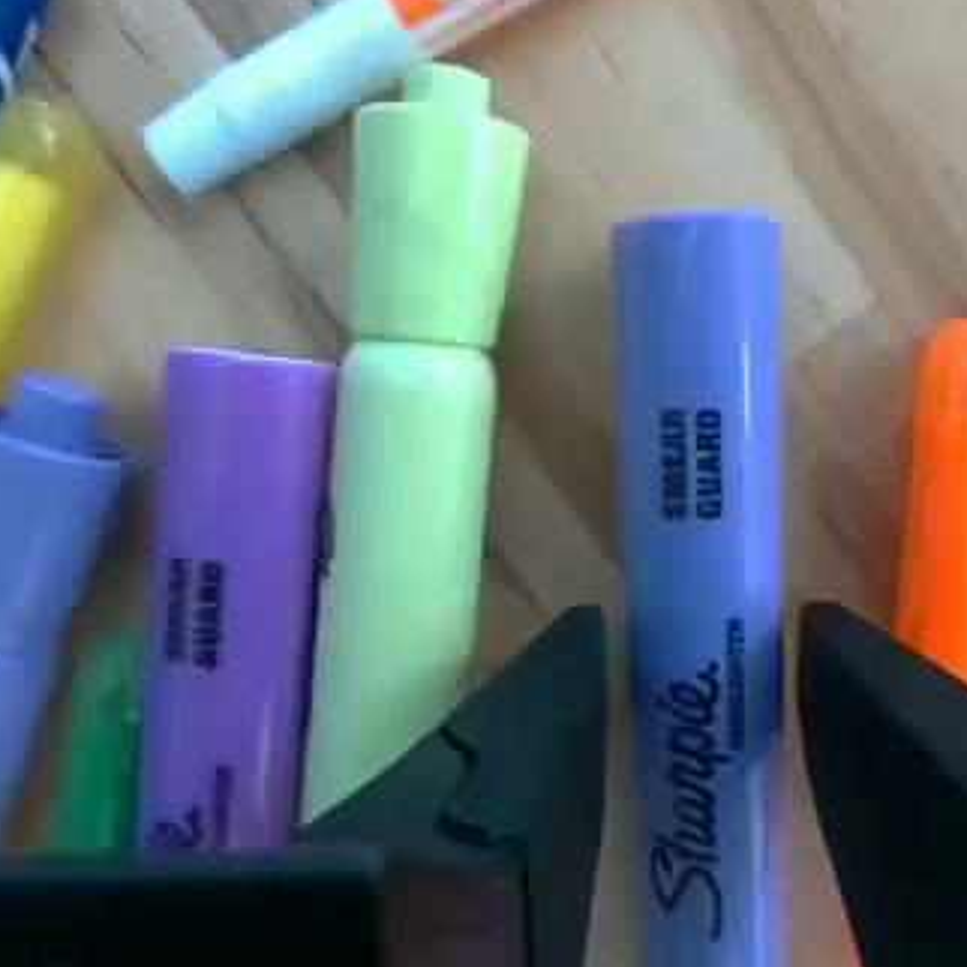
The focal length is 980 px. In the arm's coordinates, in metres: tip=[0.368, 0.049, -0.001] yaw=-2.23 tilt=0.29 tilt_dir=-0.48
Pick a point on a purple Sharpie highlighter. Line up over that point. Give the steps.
Purple Sharpie highlighter: pixel (695, 584)
Going straight down, the gripper lands at: (711, 642)
Offset right in the picture ~ -0.003 m
Offset up in the picture ~ 0.009 m
Picture right, in the arm's axes = (cos(yaw), sin(yaw)) = (cos(-2.23), sin(-2.23)) = (-0.612, -0.790)
Picture up, in the arm's axes = (-sin(yaw), cos(yaw)) = (0.790, -0.612)
Move = offset right * picture right + offset up * picture up = -0.003 * (-0.612, -0.790) + 0.009 * (0.790, -0.612) = (0.009, -0.003) m
New position = tip + move = (0.368, 0.049) + (0.009, -0.003) = (0.377, 0.046) m
Distance to move = sqrt(0.009**2 + (-0.003)**2) = 0.009 m
Lined up before moving (within 0.02 m)? 0.009 < 0.02, so yes
